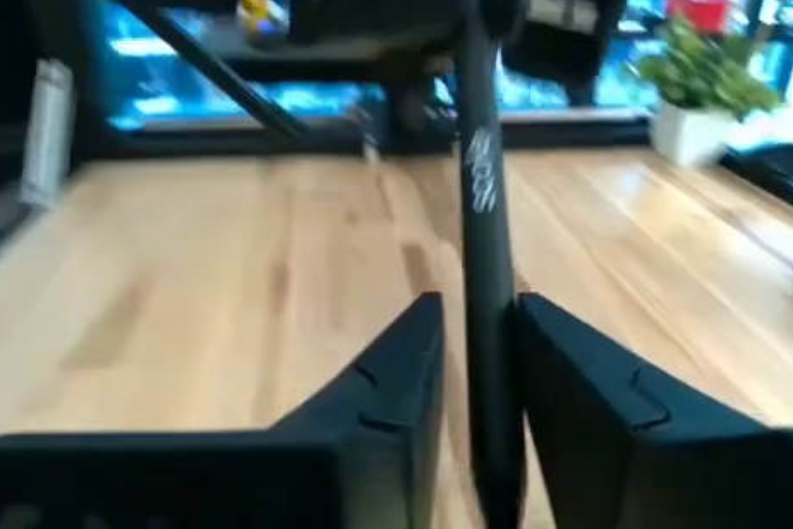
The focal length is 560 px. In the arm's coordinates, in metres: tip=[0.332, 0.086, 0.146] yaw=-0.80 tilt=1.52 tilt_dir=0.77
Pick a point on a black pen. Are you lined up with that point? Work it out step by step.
Black pen: at (483, 218)
Spot straight below the gripper: (484, 316)
Gap right in the picture ≈ 0.001 m
Gap up in the picture ≈ 0.009 m
Picture right, in the arm's axes = (cos(yaw), sin(yaw)) = (cos(-0.80), sin(-0.80)) = (0.697, -0.717)
Picture up, in the arm's axes = (-sin(yaw), cos(yaw)) = (0.717, 0.697)
Move = gap right × picture right + gap up × picture up = 0.001 × (0.697, -0.717) + 0.009 × (0.717, 0.697) = (0.007, 0.006) m
New position = tip + move = (0.332, 0.086) + (0.007, 0.006) = (0.339, 0.092) m
Distance to move = √(0.007² + 0.006²) = 0.009 m
Lined up (within 0.02 m)? 0.009 < 0.02, so yes
